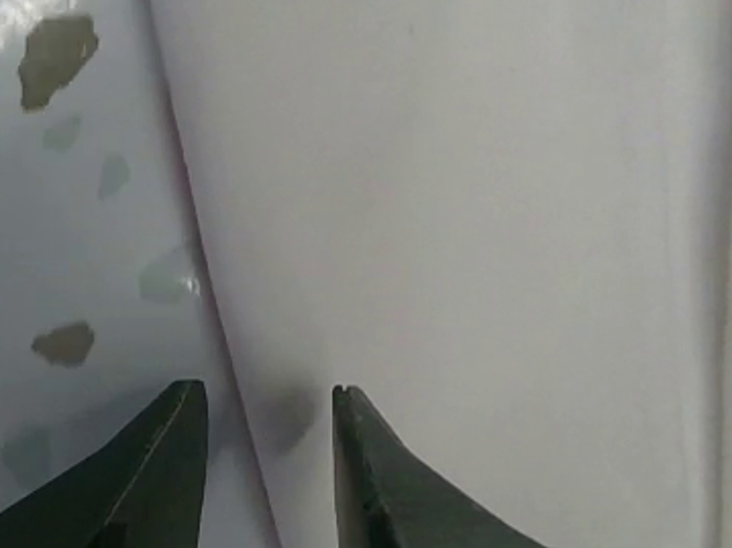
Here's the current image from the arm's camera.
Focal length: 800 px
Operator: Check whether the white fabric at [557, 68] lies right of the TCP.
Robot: Yes.
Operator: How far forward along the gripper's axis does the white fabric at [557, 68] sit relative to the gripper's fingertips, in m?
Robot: Approx. 0.075 metres.
